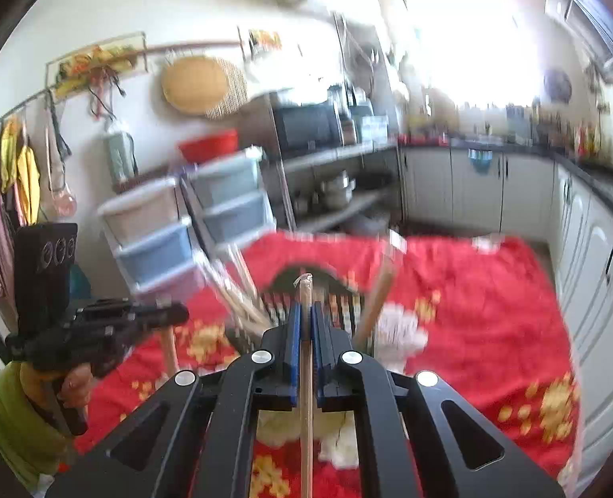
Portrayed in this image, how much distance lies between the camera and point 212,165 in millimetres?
837

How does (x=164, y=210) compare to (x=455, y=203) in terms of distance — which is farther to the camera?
(x=455, y=203)

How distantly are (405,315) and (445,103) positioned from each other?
2165 millimetres

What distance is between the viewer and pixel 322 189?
136.5 centimetres

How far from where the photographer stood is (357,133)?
1385 millimetres

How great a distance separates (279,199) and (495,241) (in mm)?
1035

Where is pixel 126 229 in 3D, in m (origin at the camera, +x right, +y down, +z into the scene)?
(-0.644, -0.070, 0.703)

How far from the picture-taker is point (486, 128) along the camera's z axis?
149.4 centimetres

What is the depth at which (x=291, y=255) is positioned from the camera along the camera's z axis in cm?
65.5

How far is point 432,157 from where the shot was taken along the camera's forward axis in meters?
1.558

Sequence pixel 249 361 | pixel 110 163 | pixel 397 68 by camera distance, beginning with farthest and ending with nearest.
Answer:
pixel 397 68
pixel 110 163
pixel 249 361

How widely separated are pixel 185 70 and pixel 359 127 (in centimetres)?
111.6

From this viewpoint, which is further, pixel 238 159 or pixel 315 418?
pixel 238 159

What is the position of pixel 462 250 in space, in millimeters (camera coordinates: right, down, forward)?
(361, 4, 485)

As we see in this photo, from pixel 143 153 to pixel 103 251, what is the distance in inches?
19.55

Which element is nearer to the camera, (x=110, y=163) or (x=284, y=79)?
(x=110, y=163)

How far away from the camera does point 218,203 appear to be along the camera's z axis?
0.916 m

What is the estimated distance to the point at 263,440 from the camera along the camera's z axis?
8.90 inches

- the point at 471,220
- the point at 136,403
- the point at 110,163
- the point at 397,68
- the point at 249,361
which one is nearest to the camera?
the point at 249,361

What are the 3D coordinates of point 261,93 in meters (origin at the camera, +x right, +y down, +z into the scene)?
(-0.213, -0.743, 0.988)

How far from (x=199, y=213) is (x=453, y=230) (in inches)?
70.36

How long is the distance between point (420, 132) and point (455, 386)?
2277mm

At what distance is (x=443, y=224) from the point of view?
1744 millimetres
